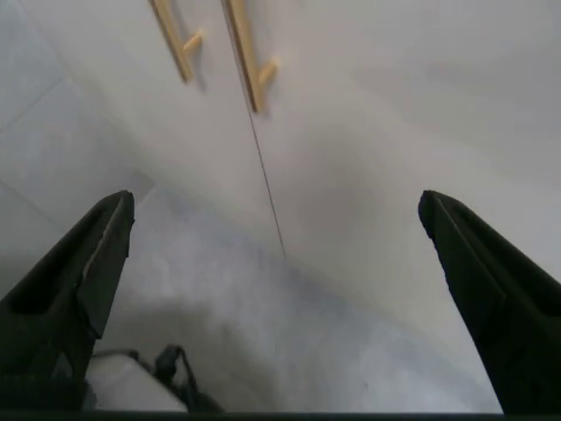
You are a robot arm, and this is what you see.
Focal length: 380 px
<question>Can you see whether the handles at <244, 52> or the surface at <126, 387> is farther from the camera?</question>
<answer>The surface at <126, 387>.</answer>
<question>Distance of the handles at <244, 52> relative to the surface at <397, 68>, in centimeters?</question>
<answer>11.2cm.</answer>
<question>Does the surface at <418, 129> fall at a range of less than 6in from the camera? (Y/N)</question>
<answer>N.</answer>
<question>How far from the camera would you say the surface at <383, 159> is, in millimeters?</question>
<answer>329mm.</answer>
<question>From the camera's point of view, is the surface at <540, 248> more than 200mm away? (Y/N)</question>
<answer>Y.</answer>
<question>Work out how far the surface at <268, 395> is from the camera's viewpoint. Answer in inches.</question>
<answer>28.0in.</answer>
